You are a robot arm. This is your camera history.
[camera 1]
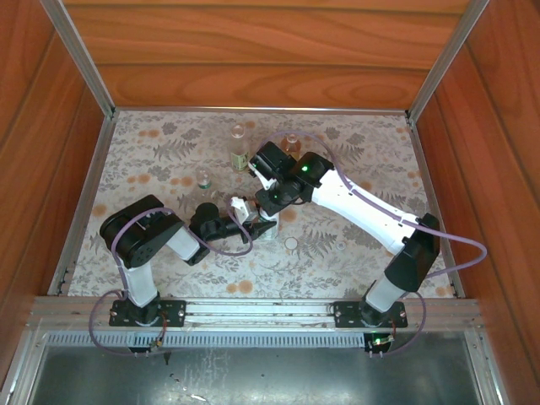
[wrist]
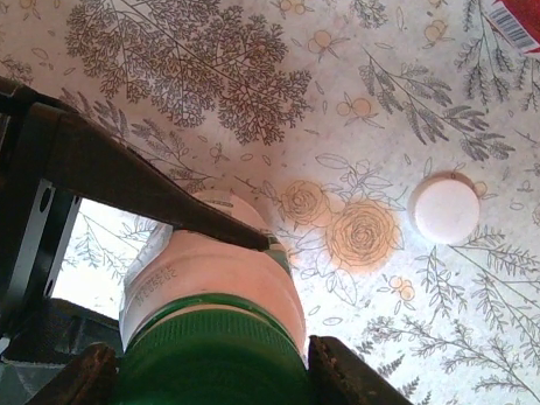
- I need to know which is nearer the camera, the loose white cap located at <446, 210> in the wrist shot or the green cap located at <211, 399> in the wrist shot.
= green cap
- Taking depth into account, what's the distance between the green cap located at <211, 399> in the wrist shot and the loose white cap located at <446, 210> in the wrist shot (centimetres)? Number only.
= 23.7
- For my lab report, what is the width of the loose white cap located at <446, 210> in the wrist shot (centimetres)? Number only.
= 3.9
